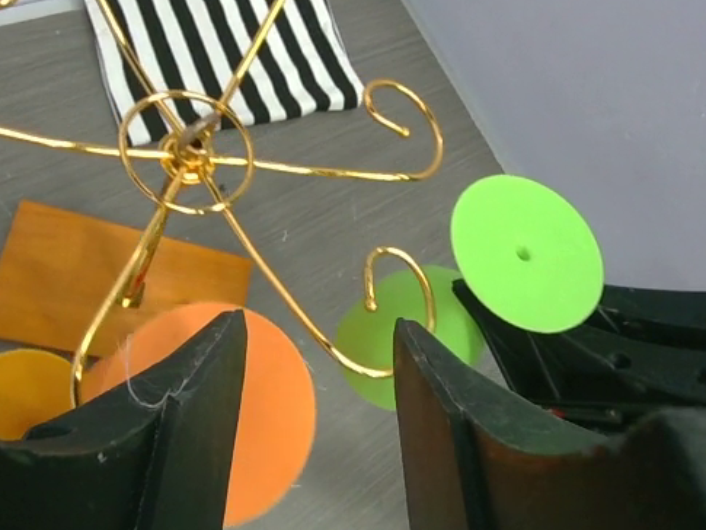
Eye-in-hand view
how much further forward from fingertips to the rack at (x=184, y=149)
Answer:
roughly 0.105 meters
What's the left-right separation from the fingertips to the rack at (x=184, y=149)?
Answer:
0.058 meters to the left
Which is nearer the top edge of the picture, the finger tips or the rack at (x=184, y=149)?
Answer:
the rack at (x=184, y=149)
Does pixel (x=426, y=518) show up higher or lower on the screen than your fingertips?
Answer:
lower
